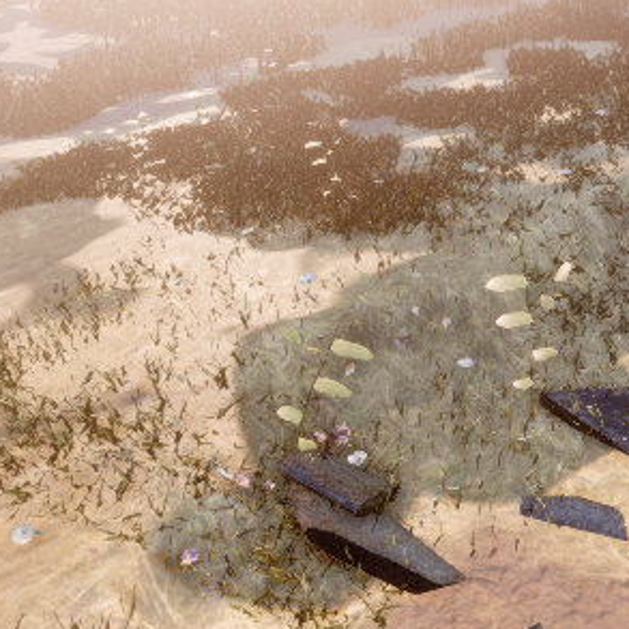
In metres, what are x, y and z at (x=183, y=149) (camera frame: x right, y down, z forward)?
(-3.26, -4.32, 18.05)

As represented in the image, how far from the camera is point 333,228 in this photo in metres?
11.8

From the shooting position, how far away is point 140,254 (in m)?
12.9

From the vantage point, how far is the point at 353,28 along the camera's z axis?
124 ft

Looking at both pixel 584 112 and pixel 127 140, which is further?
pixel 127 140

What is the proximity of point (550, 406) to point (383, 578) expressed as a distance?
9.72ft

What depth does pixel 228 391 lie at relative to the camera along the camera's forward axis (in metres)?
8.35

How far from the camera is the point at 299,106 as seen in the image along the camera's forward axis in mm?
21343

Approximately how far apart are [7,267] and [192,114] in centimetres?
1117

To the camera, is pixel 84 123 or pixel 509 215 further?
pixel 84 123

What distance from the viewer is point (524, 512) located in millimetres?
6835

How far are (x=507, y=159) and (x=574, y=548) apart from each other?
901 cm

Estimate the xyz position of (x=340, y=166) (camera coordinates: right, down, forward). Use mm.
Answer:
(631, -3281, 14899)

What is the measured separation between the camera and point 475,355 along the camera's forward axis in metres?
9.11

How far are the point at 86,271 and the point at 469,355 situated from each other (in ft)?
23.3

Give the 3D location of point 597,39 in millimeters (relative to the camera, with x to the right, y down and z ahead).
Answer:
(10654, -10337, 24001)

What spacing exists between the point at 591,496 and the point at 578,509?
0.93 feet

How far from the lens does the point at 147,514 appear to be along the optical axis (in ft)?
23.9

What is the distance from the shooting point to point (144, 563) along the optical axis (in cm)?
693

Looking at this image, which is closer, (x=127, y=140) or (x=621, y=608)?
(x=621, y=608)

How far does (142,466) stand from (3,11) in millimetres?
42231

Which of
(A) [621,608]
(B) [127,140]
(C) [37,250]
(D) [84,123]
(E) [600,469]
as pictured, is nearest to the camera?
(A) [621,608]

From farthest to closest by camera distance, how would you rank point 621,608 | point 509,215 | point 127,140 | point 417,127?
point 127,140
point 417,127
point 509,215
point 621,608
